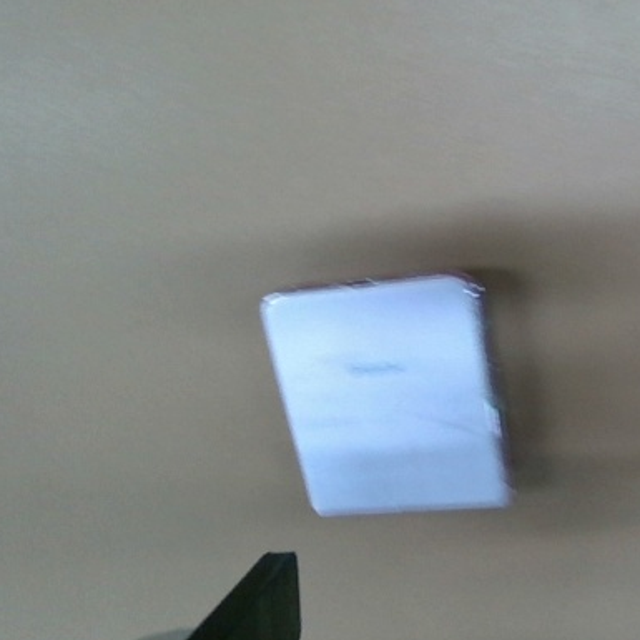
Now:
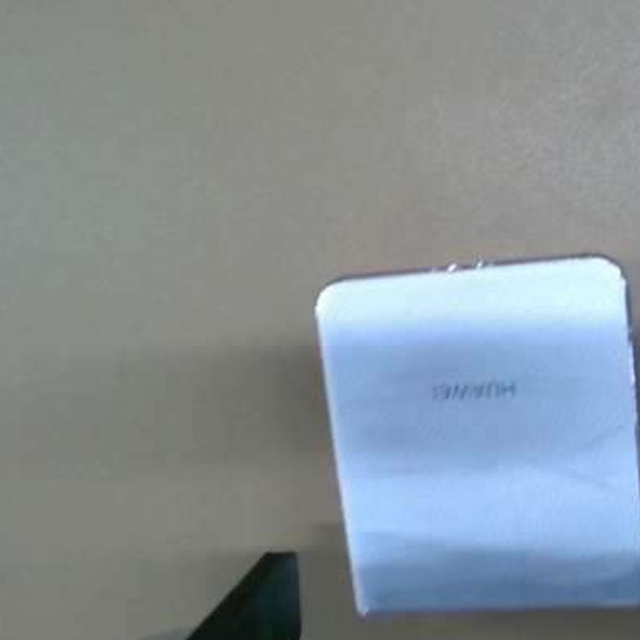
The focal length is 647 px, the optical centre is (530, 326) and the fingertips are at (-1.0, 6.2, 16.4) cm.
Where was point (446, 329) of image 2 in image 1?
[352, 329]
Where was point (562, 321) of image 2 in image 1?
[430, 323]
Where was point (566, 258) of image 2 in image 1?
[431, 275]
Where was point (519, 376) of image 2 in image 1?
[405, 359]
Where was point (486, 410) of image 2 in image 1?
[385, 382]
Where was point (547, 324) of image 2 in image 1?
[420, 325]
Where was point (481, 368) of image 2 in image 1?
[378, 354]
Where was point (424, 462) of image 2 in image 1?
[348, 417]
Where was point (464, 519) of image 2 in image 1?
[379, 453]
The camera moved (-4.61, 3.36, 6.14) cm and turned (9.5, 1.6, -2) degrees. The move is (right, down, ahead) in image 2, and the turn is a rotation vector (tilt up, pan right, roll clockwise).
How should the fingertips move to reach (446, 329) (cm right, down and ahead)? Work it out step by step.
In image 1: (352, 329)
Lens distortion: small
Corrected for the turn = (352, 329) rotated by (-9.5, -1.6, 2) degrees = (328, 431)
Disparity in x = 328 - 446 = -118 px
Pixels from centre = 328 - 530 = -202 px
Depth = (focal length · move right - pixels from centre · move ahead) / disparity = (647 · (-4.61) - (-202) · 6.14) / (-118) = (-2982.67 - (-1240.28)) / (-118) = -1742.39 / (-118) = 14.8 cm
Right of the camera = (x - centre x) · depth / focal length = (446 - 530) · 14.8 / 647 = -1.9 cm
Down from the camera = (y - centre y) · depth / focal length = (329 - 326) · 14.8 / 647 = 0.1 cm
From the fingertips = (right, down, depth) - fingertips = (-1.9, 0.1, 14.8) - (-1.0, 6.2, 16.4) = (-0.9, -6.1, -1.6) cm
Between the fingers? no
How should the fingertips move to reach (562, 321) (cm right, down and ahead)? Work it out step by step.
In image 1: (430, 323)
Lens distortion: small
Corrected for the turn = (430, 323) rotated by (-9.5, -1.6, 2) degrees = (408, 428)
Disparity in x = 408 - 562 = -154 px
Pixels from centre = 408 - 530 = -122 px
Depth = (focal length · move right - pixels from centre · move ahead) / disparity = (647 · (-4.61) - (-122) · 6.14) / (-154) = (-2982.67 - (-749.08)) / (-154) = -2233.59 / (-154) = 14.5 cm
Right of the camera = (x - centre x) · depth / focal length = (562 - 530) · 14.5 / 647 = 0.7 cm
Down from the camera = (y - centre y) · depth / focal length = (321 - 326) · 14.5 / 647 = -0.1 cm
From the fingertips = (right, down, depth) - fingertips = (0.7, -0.1, 14.5) - (-1.0, 6.2, 16.4) = (1.7, -6.3, -1.9) cm
Between the fingers? no
